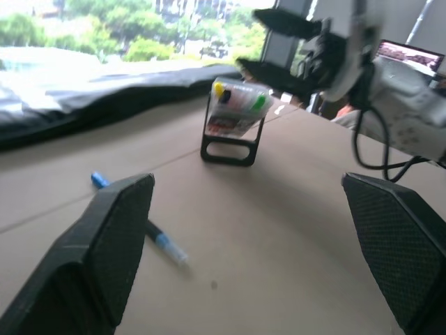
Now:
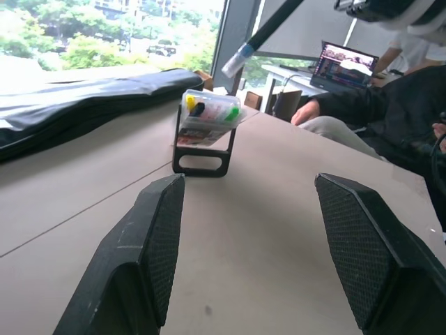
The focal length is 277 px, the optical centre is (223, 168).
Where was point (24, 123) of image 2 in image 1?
[71, 106]
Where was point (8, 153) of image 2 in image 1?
[56, 131]
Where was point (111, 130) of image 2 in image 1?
[150, 118]
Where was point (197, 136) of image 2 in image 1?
[227, 125]
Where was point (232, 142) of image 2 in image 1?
[260, 132]
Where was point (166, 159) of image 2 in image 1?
[197, 146]
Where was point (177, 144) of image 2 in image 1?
[205, 132]
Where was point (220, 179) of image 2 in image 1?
[247, 168]
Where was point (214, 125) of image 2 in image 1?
[241, 114]
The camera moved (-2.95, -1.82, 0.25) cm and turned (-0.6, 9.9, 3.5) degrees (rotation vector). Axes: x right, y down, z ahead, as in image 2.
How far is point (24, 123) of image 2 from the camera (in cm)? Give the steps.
Same point in image 1: (71, 106)
Lens distortion: too large to triangulate
Depth ≈ 30.2 cm
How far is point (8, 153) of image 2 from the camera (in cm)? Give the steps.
Same point in image 1: (56, 131)
Lens distortion: too large to triangulate
Depth ≈ 28.6 cm
